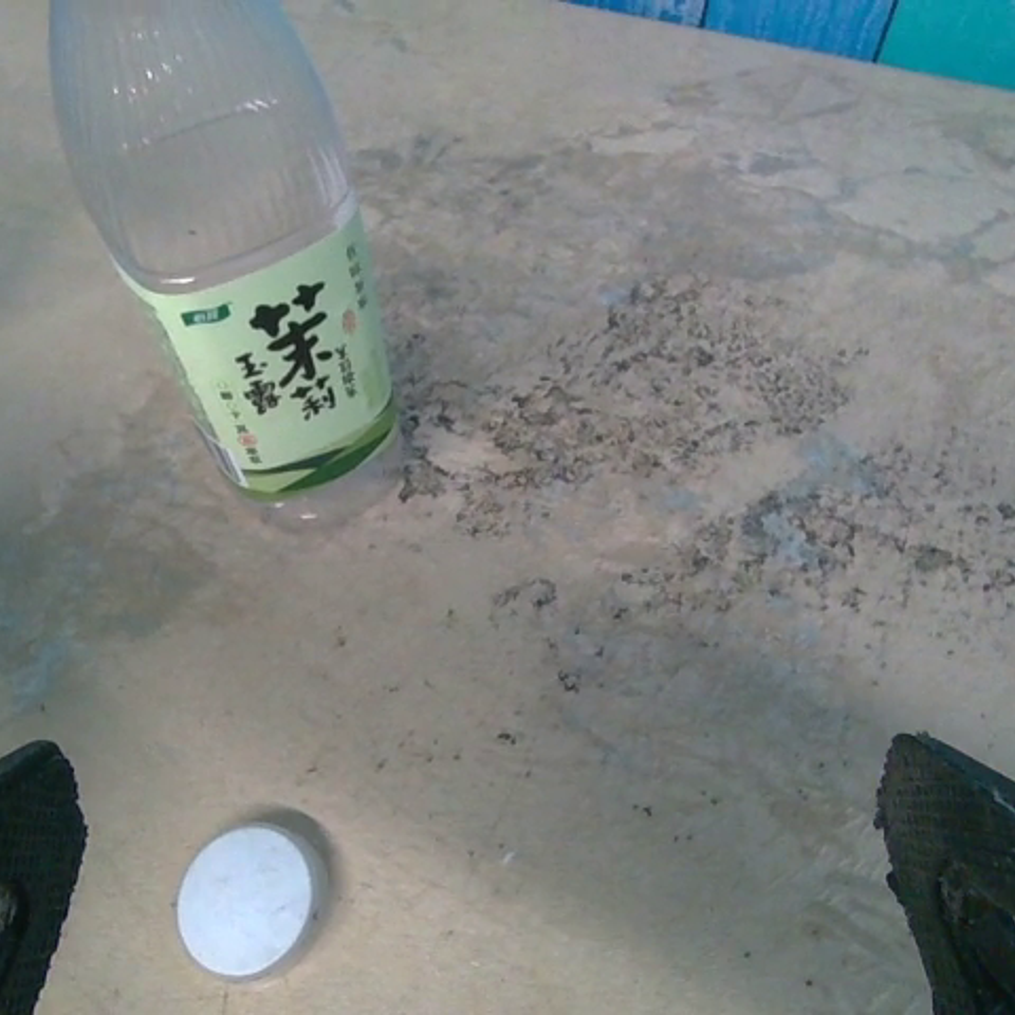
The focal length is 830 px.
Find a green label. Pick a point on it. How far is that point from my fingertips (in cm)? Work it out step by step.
Where the fingertips would meet: at (478, 785), depth ≈ 9.6 cm
Green label: at (280, 347), depth ≈ 21.5 cm
Forward = object depth - fingertip depth = 21.5 - 9.6 = 11.9 cm
Right of the fingertips ≈ -4.9 cm
Down from the fingertips ≈ -7.3 cm
Distance = √(forward² + right² + down²) = √(11.9² + (-4.9)² + (-7.3)²) = 14.8 cm
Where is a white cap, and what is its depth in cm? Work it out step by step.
Location: (250, 893)
Edge pixels: (189, 871), (310, 932)
Apparent size = √((310 - 189)² + (932 - 871)²) = 136 px
Real size ≈ 3.7 cm
Depth = focal length · real size / apparent size = 830 · 3.7 / 136 = 22.6 cm
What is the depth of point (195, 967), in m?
0.221
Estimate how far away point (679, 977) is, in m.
0.212
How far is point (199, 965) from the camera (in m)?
0.221
